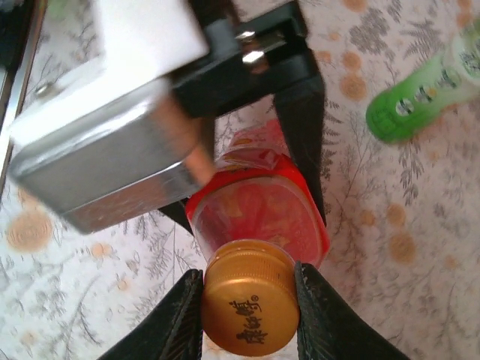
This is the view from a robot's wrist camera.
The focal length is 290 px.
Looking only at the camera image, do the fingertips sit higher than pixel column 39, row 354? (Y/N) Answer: Y
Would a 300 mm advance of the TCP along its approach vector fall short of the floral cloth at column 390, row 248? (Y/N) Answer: N
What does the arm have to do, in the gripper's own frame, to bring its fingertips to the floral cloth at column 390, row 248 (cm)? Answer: right: 17.5 cm, down: 15.4 cm, forward: 20.3 cm
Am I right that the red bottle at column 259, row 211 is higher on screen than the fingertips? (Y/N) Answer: Y
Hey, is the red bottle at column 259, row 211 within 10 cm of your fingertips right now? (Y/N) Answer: Y
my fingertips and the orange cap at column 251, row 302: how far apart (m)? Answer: 0.012 m
